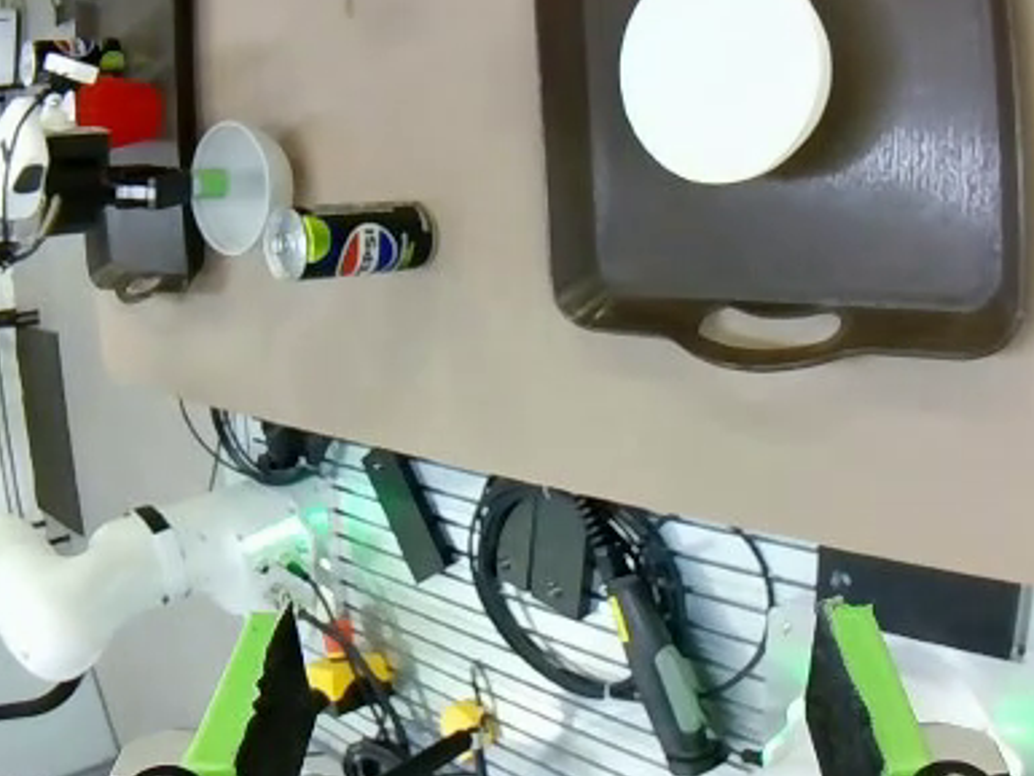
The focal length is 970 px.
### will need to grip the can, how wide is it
0.045 m

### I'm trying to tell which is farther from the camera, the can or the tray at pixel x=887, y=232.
the can

